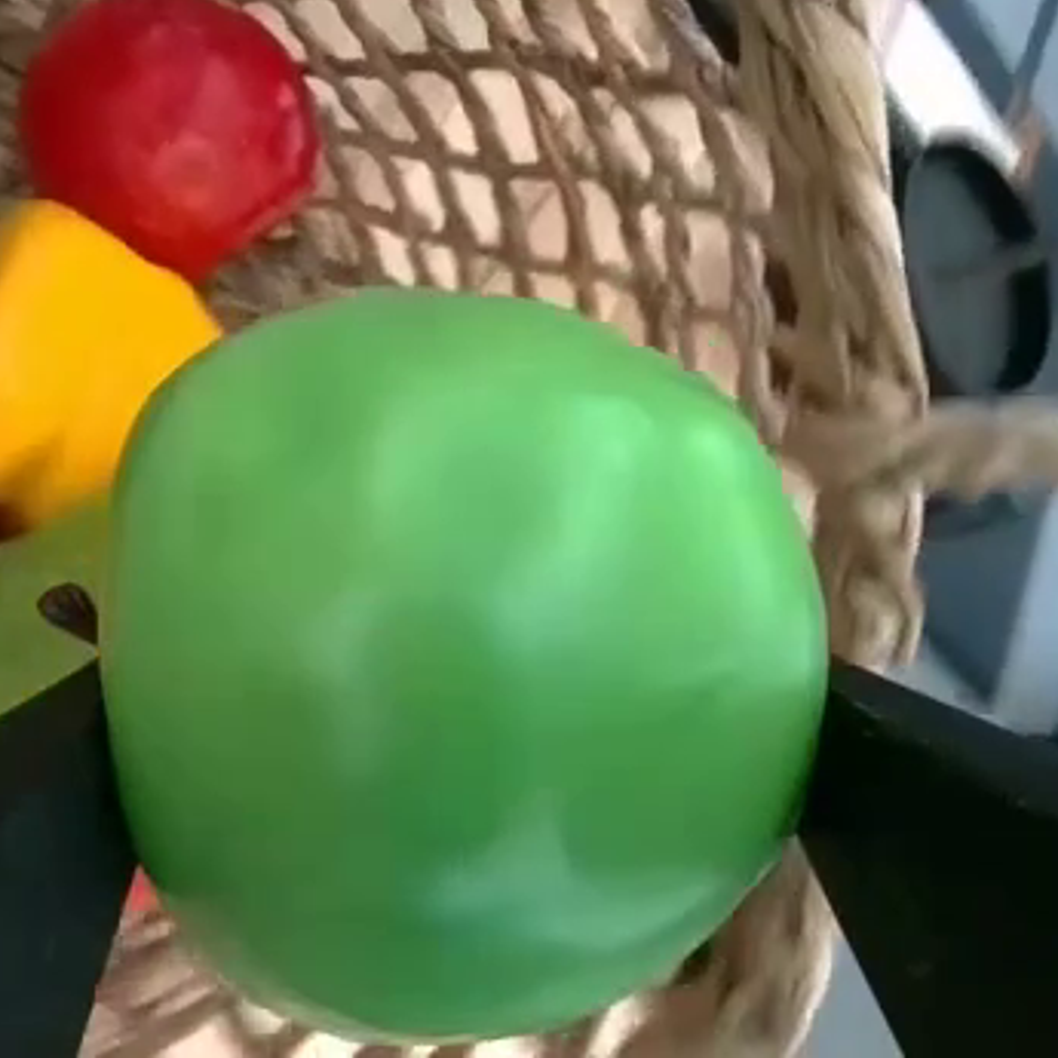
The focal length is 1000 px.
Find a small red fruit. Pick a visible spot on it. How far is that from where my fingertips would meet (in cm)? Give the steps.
Where the fingertips would meet: pixel (478, 680), depth ≈ 10.9 cm
Small red fruit: pixel (170, 124), depth ≈ 24.7 cm
Forward = object depth - fingertip depth = 24.7 - 10.9 = 13.8 cm
Right of the fingertips ≈ -6.3 cm
Down from the fingertips ≈ -11.5 cm
Distance = √(forward² + right² + down²) = √(13.8² + (-6.3)² + (-11.5)²) = 19.0 cm
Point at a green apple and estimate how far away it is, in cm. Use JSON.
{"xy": [464, 667], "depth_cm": 7.6}
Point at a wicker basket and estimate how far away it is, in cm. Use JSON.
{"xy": [805, 320], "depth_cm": 17.3}
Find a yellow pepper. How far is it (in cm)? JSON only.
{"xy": [35, 354], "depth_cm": 22.8}
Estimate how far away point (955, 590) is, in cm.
209.2
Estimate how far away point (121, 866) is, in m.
0.09
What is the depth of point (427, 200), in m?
0.29
